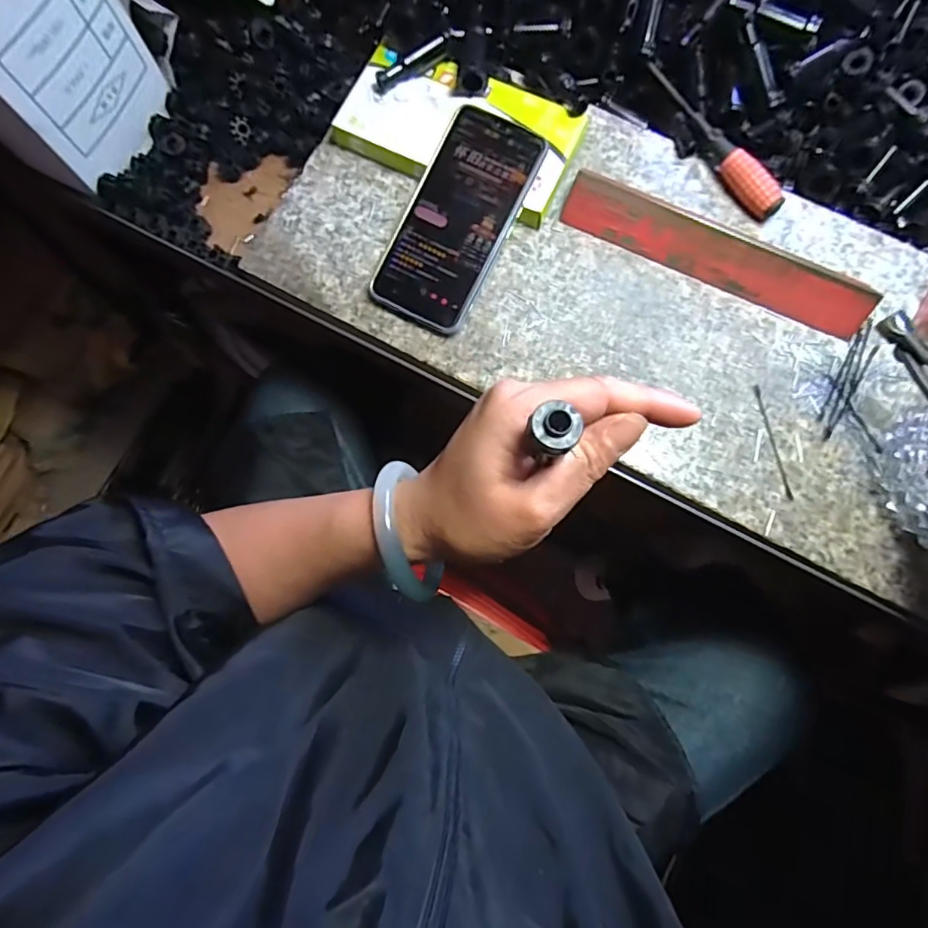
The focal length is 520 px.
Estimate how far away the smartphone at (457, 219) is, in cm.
38.3
